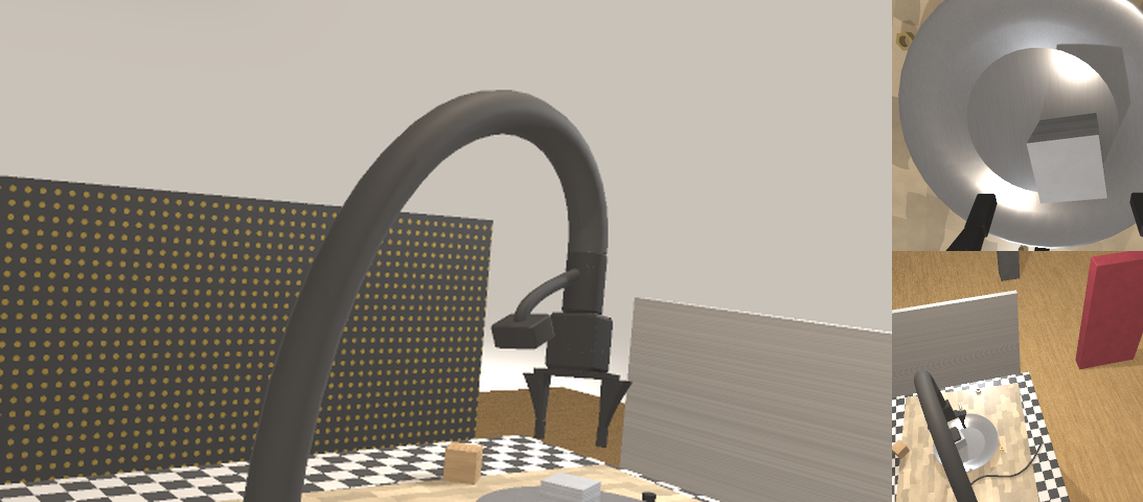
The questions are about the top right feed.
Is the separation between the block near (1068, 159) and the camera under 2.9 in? No.
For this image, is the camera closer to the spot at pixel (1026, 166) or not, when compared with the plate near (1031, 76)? No.
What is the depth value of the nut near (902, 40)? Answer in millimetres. Roughly 215 mm.
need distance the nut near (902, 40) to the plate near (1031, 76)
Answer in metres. Roughly 0.107 m.
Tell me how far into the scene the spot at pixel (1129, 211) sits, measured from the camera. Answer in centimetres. Roughly 19.5 cm.
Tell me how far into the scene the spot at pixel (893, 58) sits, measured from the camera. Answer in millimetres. Roughly 226 mm.
